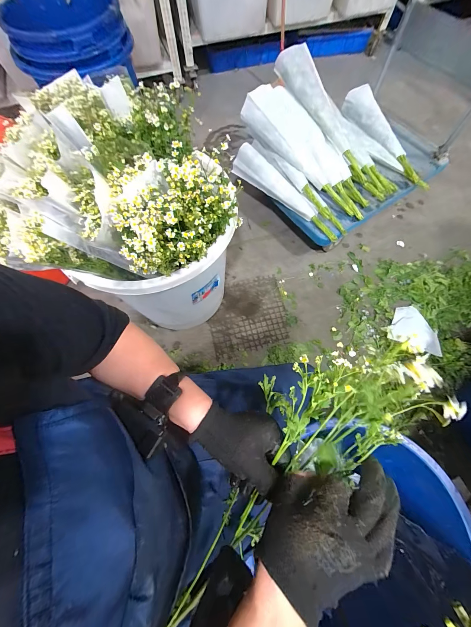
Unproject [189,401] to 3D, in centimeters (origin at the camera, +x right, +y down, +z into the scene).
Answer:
(-5.7, 10.7, 30.8)

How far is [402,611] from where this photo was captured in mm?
522

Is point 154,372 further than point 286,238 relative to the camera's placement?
No

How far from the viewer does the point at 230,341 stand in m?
1.150

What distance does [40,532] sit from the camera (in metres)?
0.151

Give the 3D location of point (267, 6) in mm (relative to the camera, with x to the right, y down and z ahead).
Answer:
(198, -1930, 1501)

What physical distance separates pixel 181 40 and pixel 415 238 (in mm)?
2065

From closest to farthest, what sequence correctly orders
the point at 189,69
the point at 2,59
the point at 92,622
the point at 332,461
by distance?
the point at 92,622 < the point at 332,461 < the point at 2,59 < the point at 189,69

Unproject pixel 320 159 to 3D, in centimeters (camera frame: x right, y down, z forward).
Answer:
(39.8, -73.4, 114.7)

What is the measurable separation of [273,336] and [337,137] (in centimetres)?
95.0

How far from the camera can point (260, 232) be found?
54.31 inches

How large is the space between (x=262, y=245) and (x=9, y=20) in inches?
50.33

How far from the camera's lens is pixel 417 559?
556mm

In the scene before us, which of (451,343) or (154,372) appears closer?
(154,372)

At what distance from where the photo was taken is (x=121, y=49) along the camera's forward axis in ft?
3.377

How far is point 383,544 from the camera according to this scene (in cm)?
23.1

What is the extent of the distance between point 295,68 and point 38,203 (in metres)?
1.251

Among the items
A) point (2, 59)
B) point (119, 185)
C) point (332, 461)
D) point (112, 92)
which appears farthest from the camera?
point (2, 59)

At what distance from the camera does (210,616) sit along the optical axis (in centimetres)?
23.7

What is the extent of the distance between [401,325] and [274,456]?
1.137 metres

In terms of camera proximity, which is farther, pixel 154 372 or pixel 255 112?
pixel 255 112

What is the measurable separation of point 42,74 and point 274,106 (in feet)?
3.229

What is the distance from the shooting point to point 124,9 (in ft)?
4.440
